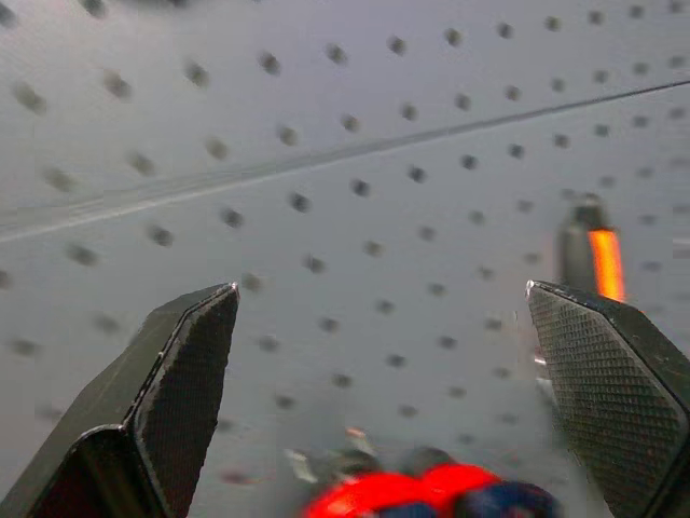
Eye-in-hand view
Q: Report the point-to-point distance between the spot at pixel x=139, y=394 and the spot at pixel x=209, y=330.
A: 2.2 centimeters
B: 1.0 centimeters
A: A
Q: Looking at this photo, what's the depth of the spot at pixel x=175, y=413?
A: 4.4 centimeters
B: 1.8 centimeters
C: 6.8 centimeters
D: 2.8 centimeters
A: C
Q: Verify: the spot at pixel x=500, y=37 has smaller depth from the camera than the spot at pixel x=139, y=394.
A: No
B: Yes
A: A
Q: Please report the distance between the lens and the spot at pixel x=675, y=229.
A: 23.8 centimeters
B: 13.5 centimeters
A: A
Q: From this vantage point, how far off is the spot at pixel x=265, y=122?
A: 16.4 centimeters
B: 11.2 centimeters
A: A
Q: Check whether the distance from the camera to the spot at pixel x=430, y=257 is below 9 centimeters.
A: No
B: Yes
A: A
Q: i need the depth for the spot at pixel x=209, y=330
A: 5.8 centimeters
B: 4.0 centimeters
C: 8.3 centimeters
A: C
